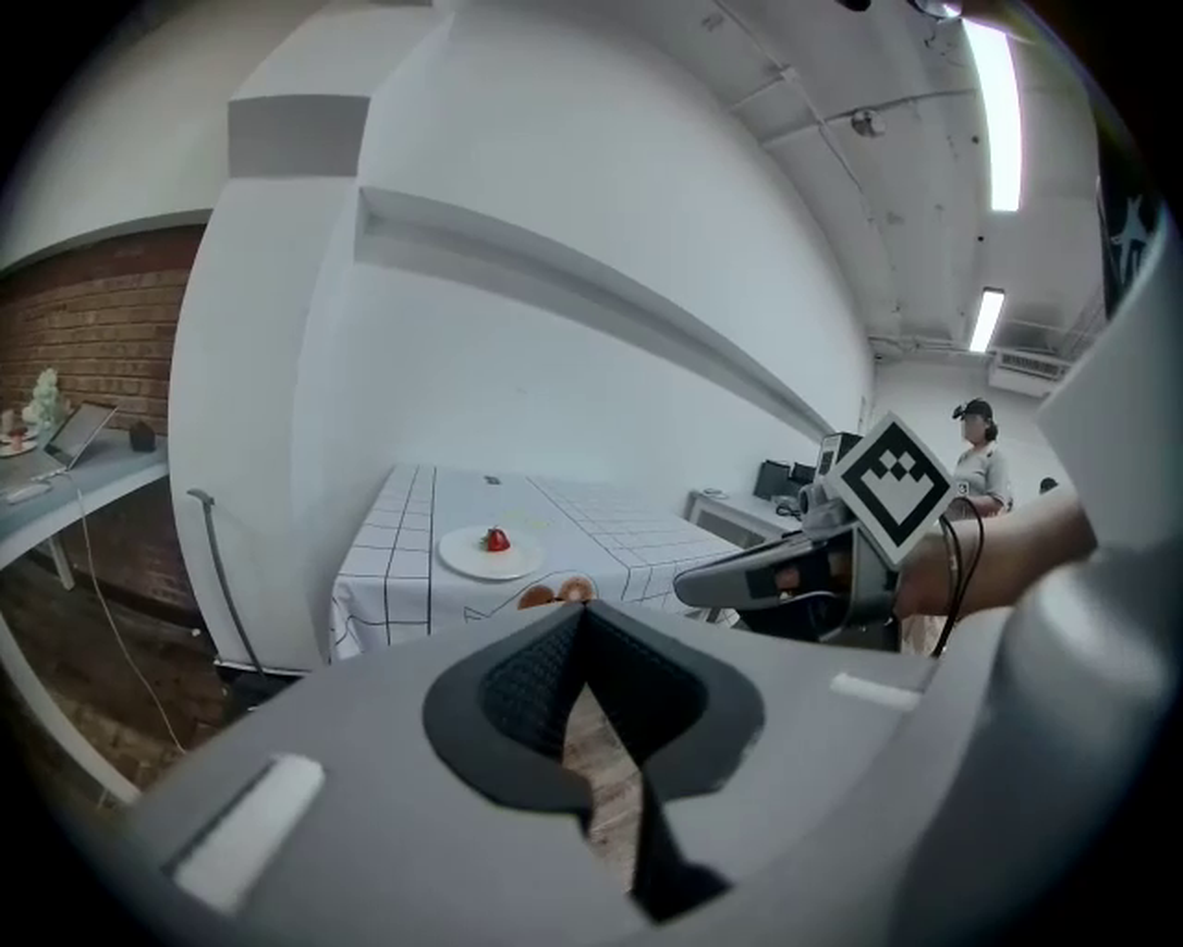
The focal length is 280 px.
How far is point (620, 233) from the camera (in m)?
0.638
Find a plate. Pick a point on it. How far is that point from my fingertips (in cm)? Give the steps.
Where the fingertips would meet: at (606, 596), depth ≈ 11.0 cm
Plate: at (463, 553), depth ≈ 35.5 cm
Ahead = object depth - fingertip depth = 35.5 - 11.0 = 24.5 cm
Right of the fingertips ≈ -17.8 cm
Down from the fingertips ≈ 6.4 cm
Distance = √(ahead² + right² + down²) = √(24.5² + (-17.8)² + 6.4²) = 31.0 cm
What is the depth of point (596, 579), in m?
0.394
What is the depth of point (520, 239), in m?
0.589
